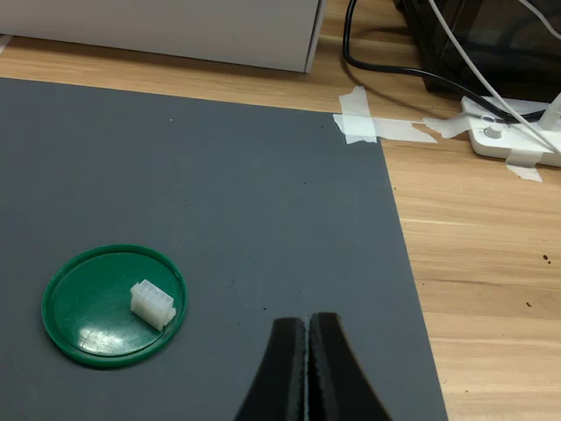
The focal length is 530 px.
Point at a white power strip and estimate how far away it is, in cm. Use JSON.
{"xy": [509, 136], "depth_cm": 50.5}
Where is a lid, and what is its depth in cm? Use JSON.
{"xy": [87, 337], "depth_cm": 31.9}
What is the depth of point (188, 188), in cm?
42.0
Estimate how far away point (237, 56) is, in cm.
53.7
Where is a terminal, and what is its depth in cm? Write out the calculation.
Pixel: (152, 303)
Edges: (131, 289), (171, 318)
Size in the image = √((171 − 131)² + (318 − 289)²) = 49 px
Real size ≈ 3.1 cm
Distance = focal length × real size ÷ size in the image = 530 × 3.1 ÷ 49 = 33.5 cm
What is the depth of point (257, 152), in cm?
46.0
